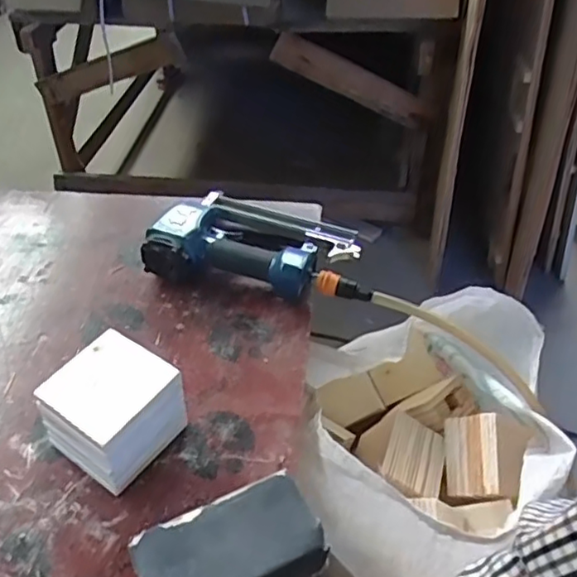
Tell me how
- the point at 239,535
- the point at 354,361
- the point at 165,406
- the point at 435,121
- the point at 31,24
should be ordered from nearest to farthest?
the point at 239,535 → the point at 165,406 → the point at 354,361 → the point at 31,24 → the point at 435,121

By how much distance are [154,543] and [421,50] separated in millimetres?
1154

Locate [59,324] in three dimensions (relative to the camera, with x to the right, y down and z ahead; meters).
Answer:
(-0.251, 0.040, 0.660)

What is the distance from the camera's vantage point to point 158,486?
1.752ft

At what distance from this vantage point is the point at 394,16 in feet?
3.998

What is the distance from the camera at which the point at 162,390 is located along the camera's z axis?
0.513 meters

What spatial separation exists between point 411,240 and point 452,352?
898 millimetres

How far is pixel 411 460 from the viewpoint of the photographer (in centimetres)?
71.7

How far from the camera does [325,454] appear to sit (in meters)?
0.577

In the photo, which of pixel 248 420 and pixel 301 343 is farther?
pixel 301 343

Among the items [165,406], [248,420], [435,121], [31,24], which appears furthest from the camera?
[435,121]

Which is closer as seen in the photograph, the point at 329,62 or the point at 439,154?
the point at 329,62

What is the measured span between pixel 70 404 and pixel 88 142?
130.2 cm

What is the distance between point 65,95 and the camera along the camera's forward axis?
59.15 inches

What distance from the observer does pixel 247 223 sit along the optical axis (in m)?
0.759

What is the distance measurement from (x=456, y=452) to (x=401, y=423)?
0.227ft

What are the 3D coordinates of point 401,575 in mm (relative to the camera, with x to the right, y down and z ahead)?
(102, 261, 572)

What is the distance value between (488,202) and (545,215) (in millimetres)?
169

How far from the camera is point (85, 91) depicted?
1.510m

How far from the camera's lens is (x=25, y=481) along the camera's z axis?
1.759 feet

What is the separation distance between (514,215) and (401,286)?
36.2 centimetres

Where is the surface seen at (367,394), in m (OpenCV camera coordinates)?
(0.110, 0.147, 0.856)

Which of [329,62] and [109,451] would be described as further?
[329,62]
